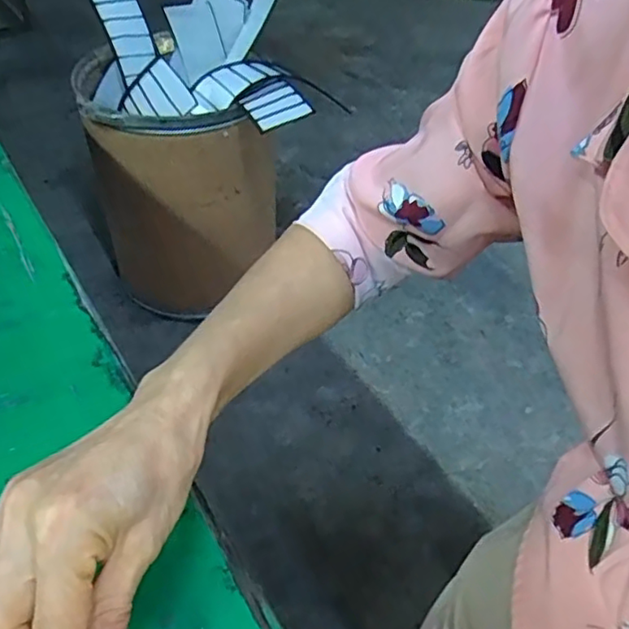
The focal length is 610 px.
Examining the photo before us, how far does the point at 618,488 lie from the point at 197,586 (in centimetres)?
20.8

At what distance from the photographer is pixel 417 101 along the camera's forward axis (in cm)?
225.8

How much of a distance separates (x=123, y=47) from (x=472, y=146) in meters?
1.135

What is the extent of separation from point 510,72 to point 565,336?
0.379 ft

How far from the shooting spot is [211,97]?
1.120 m

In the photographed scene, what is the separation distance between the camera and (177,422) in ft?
0.870

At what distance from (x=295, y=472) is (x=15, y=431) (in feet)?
2.530

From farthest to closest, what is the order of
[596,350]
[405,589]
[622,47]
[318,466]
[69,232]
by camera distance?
[69,232] > [318,466] > [405,589] > [596,350] > [622,47]

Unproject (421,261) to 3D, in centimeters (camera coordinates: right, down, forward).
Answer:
(6.4, -3.2, 36.5)

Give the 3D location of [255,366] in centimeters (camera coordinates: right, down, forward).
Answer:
(-3.1, 2.7, 31.7)

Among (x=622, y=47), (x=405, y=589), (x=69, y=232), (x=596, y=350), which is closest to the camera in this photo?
(x=622, y=47)

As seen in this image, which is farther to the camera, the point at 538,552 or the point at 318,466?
the point at 318,466

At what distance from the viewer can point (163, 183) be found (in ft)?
3.684

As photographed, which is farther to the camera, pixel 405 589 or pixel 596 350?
pixel 405 589

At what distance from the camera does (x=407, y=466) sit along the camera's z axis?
3.733 feet

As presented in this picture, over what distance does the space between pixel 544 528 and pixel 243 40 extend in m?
1.072

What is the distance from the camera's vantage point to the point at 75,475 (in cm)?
23.3

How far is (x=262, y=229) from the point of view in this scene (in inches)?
53.05

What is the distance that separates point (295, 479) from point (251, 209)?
0.554 metres

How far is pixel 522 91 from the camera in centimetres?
25.6

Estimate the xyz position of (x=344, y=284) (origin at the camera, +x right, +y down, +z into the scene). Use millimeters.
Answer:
(18, -18, 365)

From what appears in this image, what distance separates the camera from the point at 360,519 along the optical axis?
1070 mm

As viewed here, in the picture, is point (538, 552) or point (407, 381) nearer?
point (538, 552)
